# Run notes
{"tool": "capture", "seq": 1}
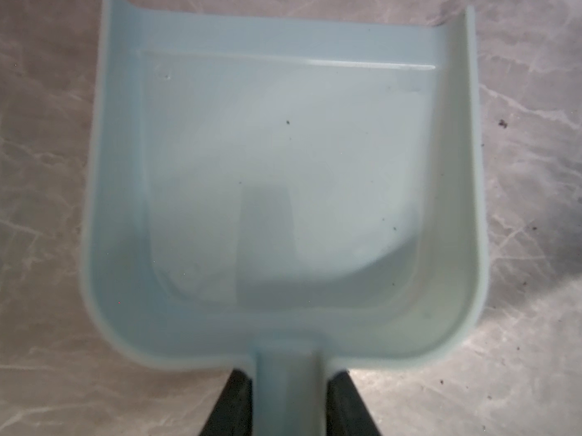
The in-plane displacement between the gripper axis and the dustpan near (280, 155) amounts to 3 mm left and 56 mm up.
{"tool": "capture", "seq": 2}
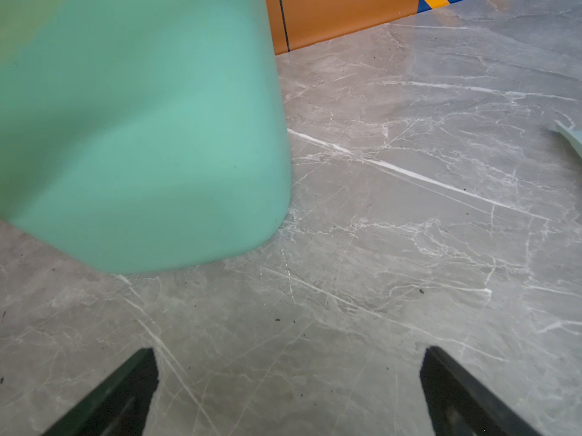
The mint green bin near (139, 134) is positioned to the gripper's left.
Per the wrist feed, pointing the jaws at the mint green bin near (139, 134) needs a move up.
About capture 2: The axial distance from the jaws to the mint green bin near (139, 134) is 54 mm.
